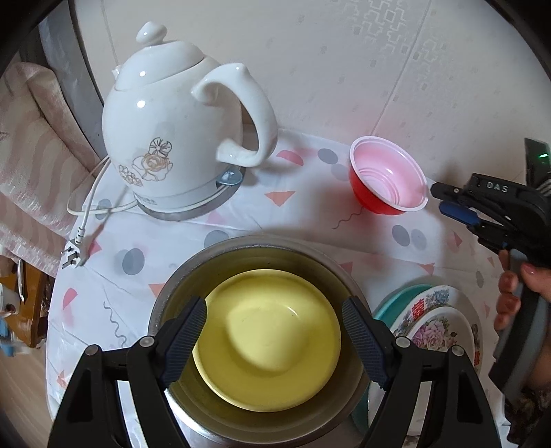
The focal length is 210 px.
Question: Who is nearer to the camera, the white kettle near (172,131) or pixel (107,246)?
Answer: The white kettle near (172,131).

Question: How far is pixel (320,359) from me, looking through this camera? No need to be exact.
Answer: ~15 centimetres.

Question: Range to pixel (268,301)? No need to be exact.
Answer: ~18 centimetres.

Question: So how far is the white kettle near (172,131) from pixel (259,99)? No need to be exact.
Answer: ~7 centimetres.

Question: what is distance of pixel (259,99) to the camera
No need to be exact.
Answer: ~12 centimetres.

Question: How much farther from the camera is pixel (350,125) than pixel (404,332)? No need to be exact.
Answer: ~10 centimetres.

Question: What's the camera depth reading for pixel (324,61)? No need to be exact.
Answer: ~18 centimetres.

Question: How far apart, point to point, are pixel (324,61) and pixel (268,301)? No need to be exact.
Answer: ~28 centimetres.

